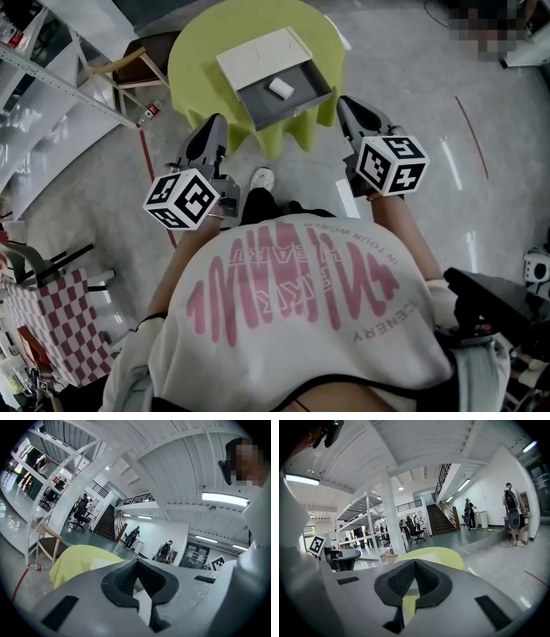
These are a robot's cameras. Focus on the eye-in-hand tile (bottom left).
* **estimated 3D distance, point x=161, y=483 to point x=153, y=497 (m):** 0.60
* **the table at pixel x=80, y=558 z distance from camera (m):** 0.32
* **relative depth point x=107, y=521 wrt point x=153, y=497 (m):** 1.88
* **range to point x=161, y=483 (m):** 1.76
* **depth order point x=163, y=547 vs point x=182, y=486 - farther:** point x=163, y=547
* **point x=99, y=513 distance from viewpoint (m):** 3.00
